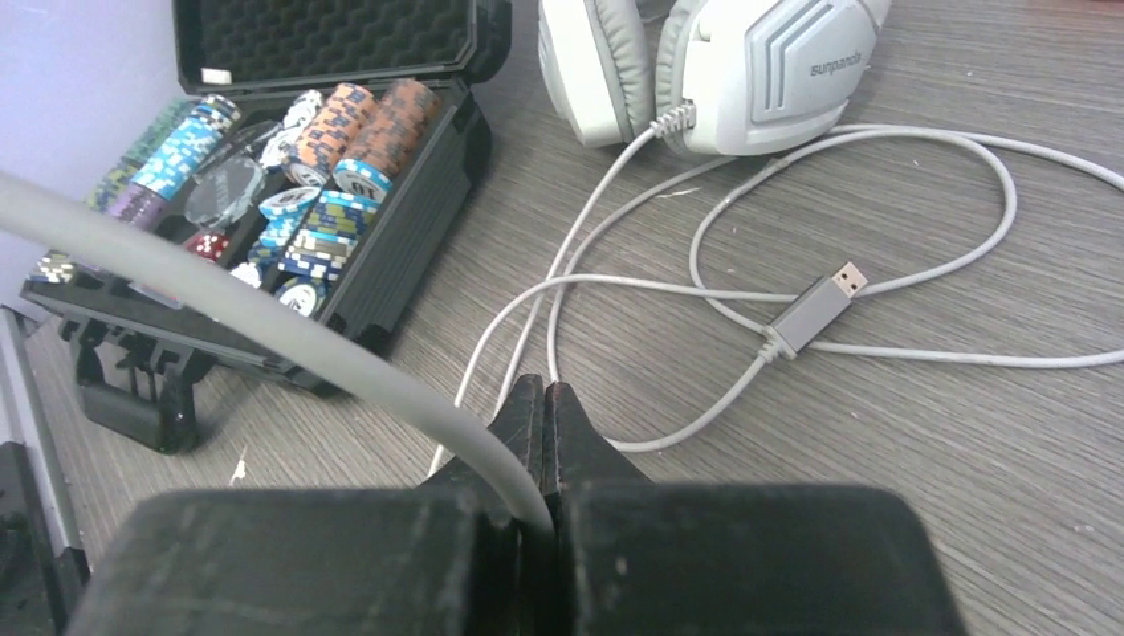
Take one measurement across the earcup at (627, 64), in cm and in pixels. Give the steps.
Physical span: about 2.1 cm
Edges: (603, 71), (648, 59)
Span in the image = sqrt((648 - 603)^2 + (71 - 59)^2) = 47 px
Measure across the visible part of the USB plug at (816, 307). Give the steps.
Physical span: about 4.8 cm
Edges: (776, 345), (858, 269)
Span in the image = sqrt((858 - 776)^2 + (345 - 269)^2) = 112 px
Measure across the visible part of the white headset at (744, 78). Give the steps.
Physical span: about 15.2 cm
Edges: (544, 78), (860, 78)
Span in the image = 860 - 544 = 316 px
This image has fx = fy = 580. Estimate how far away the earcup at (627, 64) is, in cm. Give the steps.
Depth = focal length * physical span / span in the image = 580 * 2.1 / 47 = 25.9 cm
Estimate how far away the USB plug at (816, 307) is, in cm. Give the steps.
Depth = focal length * physical span / span in the image = 580 * 4.8 / 112 = 24.9 cm
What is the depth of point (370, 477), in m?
0.292
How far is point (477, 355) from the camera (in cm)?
27.4
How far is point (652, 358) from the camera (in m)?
0.269
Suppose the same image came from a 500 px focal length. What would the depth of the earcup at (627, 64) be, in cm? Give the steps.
Depth = focal length * physical span / span in the image = 500 * 2.1 / 47 = 22.3 cm
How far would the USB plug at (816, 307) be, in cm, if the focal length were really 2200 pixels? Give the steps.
Depth = focal length * physical span / span in the image = 2200 * 4.8 / 112 = 94.3 cm
